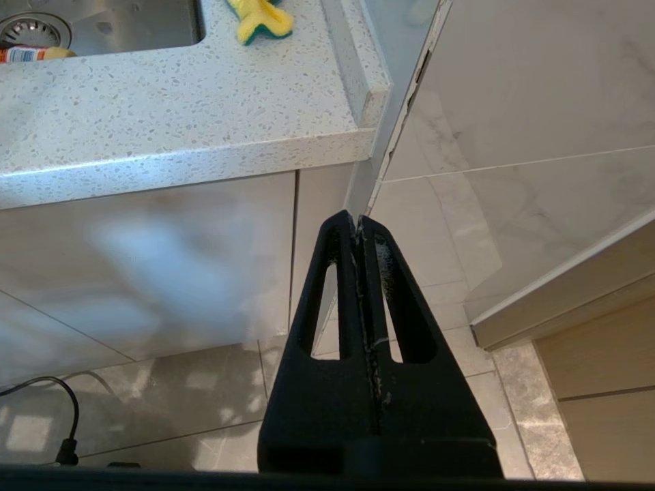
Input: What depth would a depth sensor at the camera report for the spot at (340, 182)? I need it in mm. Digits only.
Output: 429
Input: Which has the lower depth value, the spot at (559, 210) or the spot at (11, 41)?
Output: spot at (559, 210)
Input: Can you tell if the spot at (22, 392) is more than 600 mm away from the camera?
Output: yes
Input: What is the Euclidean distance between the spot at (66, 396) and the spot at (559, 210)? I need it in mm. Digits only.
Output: 1113
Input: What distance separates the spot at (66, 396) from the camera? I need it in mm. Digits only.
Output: 1033
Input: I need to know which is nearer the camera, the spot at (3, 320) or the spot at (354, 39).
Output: spot at (354, 39)
